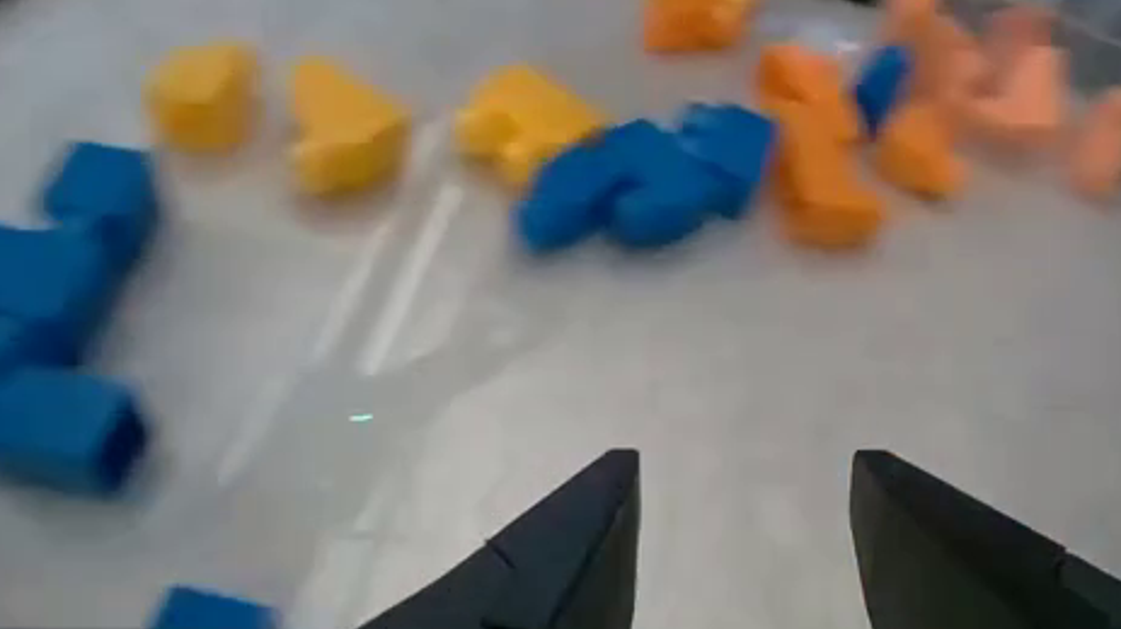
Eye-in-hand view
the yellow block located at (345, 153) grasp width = 0.050 m
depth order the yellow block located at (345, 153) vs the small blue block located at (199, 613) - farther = the yellow block
